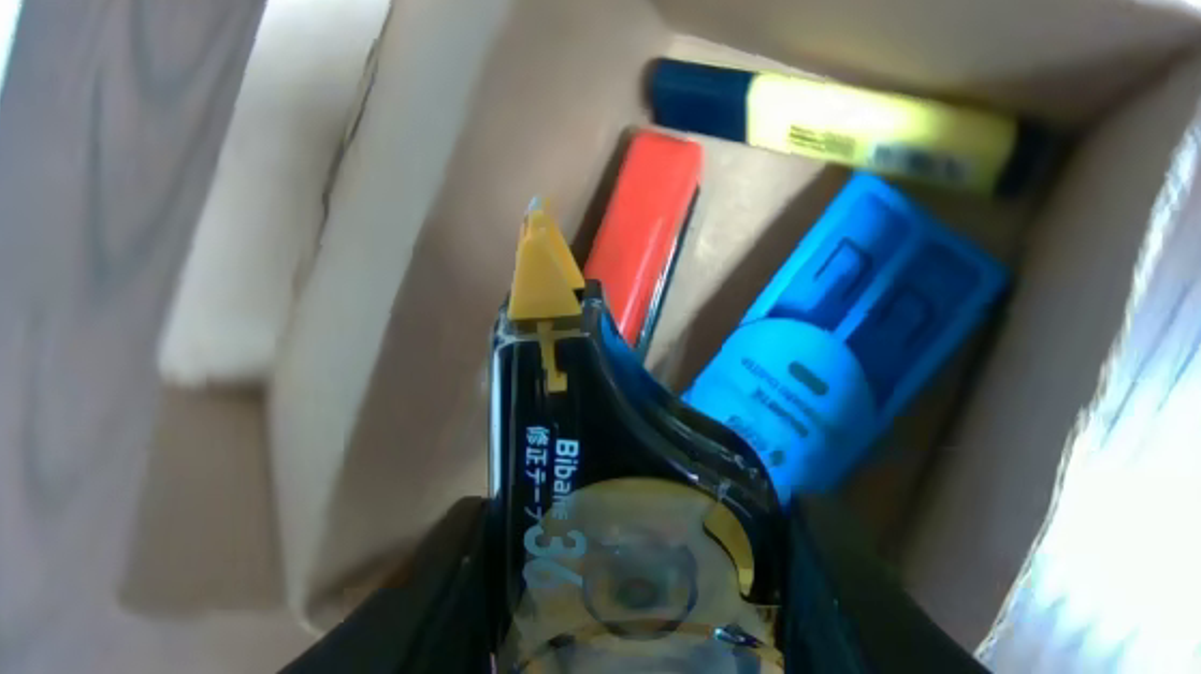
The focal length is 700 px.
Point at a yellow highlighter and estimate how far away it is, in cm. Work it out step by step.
Pixel: (970, 149)
Edges: (649, 91), (1042, 162)
Size in the image = √((1042 - 649)² + (162 - 91)²) = 399 px
True size ≈ 11.7 cm
Depth = focal length × true size / size in the image = 700 × 11.7 / 399 = 20.5 cm
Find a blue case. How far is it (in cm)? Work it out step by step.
Pixel: (879, 297)
Edges: (769, 286), (911, 397)
Size in the image = √((911 - 769)² + (397 - 286)²) = 180 px
True size ≈ 5.1 cm
Depth = focal length × true size / size in the image = 700 × 5.1 / 180 = 19.8 cm
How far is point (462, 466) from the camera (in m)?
0.214
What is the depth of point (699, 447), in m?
0.083
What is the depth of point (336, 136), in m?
0.269
